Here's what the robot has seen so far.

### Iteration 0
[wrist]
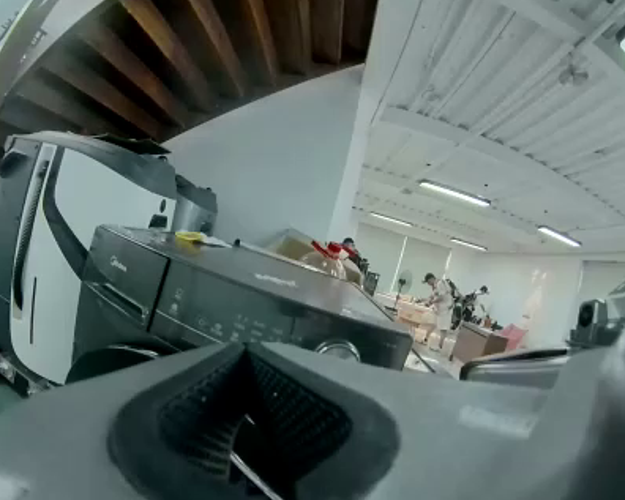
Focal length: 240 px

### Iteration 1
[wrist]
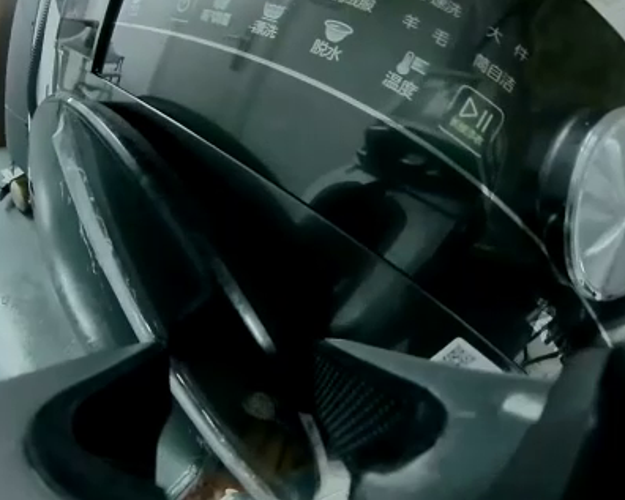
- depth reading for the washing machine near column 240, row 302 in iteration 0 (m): 0.320
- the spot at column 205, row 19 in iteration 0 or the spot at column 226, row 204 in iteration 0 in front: spot at column 205, row 19 in iteration 0
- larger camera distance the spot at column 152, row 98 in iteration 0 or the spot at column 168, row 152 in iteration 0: spot at column 152, row 98 in iteration 0
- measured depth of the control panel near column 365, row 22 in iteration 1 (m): 0.062
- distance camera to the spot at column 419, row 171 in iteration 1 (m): 0.078
